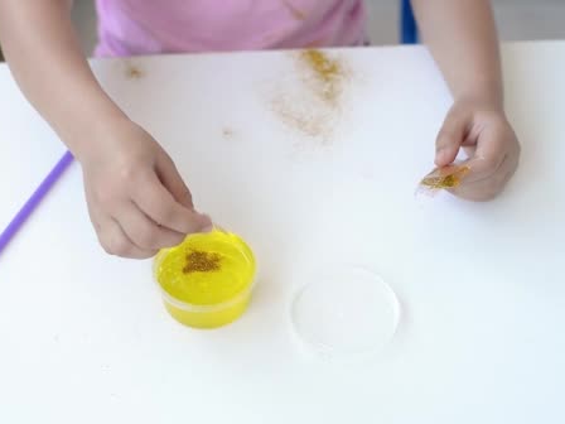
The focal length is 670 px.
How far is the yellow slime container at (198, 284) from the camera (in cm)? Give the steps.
Opposite edges: (153, 274), (256, 274)
Physical size ≈ 8.8 cm
Size in pixels = 256 - 153 = 103 px
Depth = focal length · physical size / size in pixels = 670 · 8.8 / 103 = 57.2 cm
